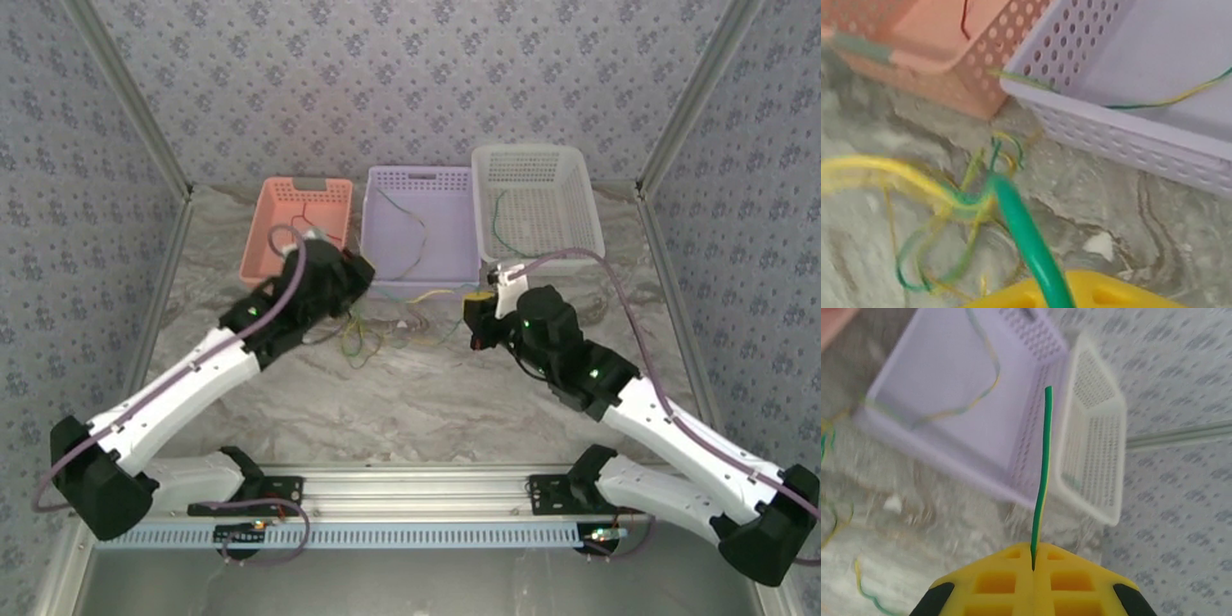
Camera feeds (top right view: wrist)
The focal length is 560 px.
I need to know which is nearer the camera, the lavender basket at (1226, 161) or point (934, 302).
The lavender basket at (1226, 161)

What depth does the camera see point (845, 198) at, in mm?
488 mm

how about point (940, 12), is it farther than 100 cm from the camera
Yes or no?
No

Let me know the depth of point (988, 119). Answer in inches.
18.7 in

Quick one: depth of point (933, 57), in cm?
54.9 cm

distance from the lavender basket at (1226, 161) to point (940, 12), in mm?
378 mm

